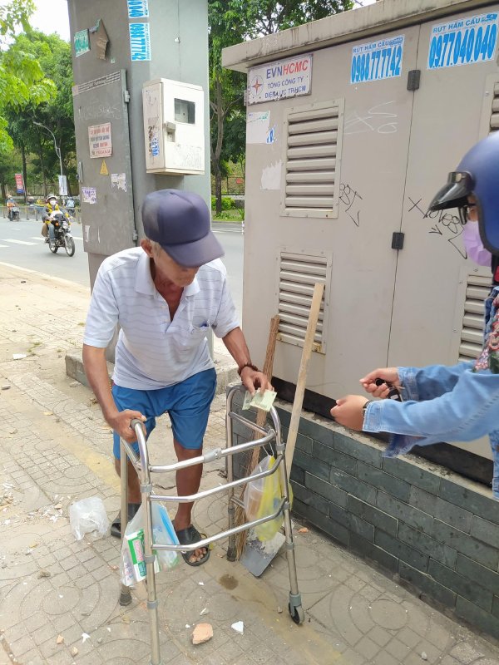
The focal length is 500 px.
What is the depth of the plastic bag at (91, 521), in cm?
284.0
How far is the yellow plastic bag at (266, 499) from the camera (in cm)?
229.7
